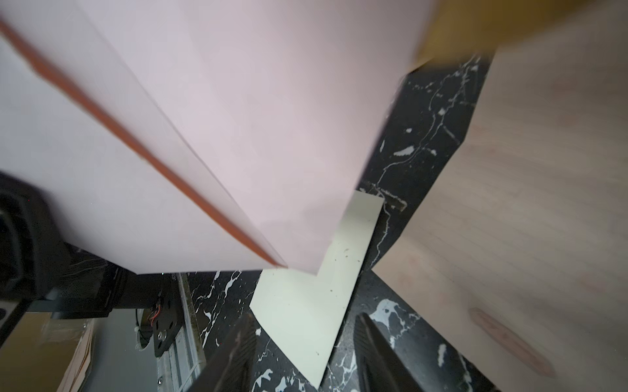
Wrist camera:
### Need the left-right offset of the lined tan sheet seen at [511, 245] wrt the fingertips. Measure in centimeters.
Looks like 11.0 cm to the right.

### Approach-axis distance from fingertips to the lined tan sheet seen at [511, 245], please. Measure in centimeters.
3.3 cm forward.

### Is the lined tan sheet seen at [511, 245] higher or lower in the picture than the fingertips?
In the picture, the lined tan sheet seen at [511, 245] appears higher than the fingertips.

